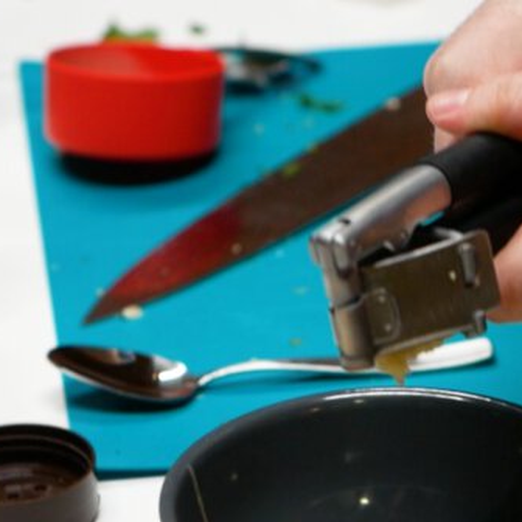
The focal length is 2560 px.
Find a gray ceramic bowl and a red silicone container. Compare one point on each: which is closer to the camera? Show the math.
Gray ceramic bowl: at (389, 513), depth ~ 80.4 cm
Red silicone container: at (134, 101), depth ~ 104.3 cm
Depths: 80.4 < 104.3
Closer: gray ceramic bowl
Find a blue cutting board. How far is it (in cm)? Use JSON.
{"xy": [300, 305], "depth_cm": 96.3}
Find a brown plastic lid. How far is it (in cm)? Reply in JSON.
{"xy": [16, 488], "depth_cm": 84.7}
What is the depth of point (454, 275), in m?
0.736
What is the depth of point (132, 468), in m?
0.858
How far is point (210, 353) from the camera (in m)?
0.928
